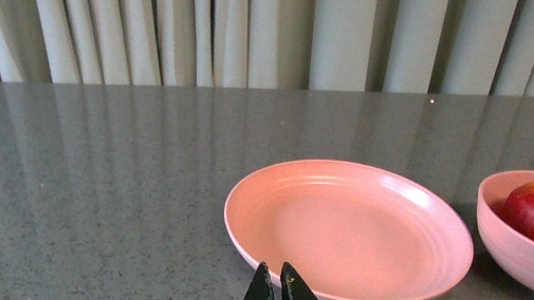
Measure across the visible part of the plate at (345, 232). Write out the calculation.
Physical size: about 19.0 cm
Opposite edges: (223, 213), (472, 259)
Size in pixels = sqrt((472 - 223)^2 + (259 - 213)^2) = 253 px
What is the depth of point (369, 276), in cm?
32.3
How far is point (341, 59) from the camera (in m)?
0.706
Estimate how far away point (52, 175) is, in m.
0.453
